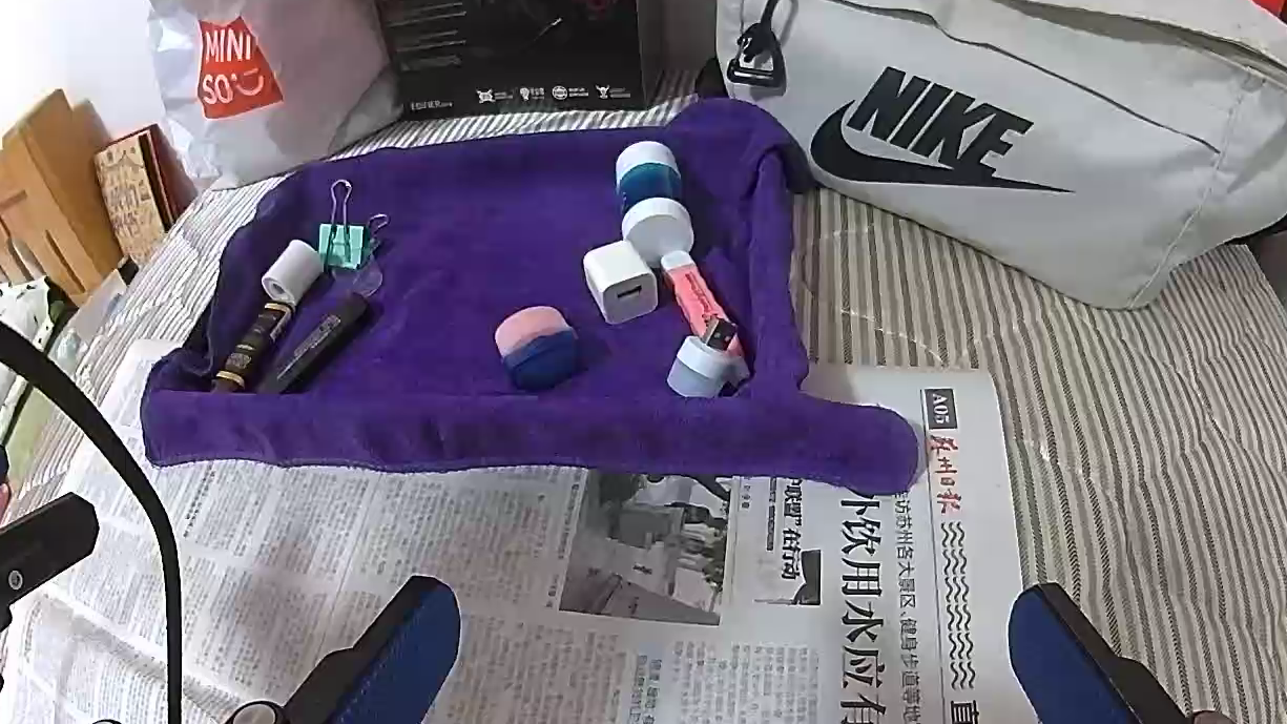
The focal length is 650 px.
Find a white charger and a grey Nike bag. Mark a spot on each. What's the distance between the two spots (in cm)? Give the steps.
White charger: pixel (620, 278), depth ≈ 28.9 cm
Grey Nike bag: pixel (1023, 75), depth ≈ 26.6 cm
Offset across the image ≈ 22.0 cm
Depth offset = 28.9 - 26.6 = 2.3 cm
Straight-line distance = √(offset across the image² + depth offset²) = √(22.0² + 2.3²) = 22.1 cm
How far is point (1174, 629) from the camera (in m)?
0.21
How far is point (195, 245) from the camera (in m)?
0.38
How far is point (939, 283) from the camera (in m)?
0.33
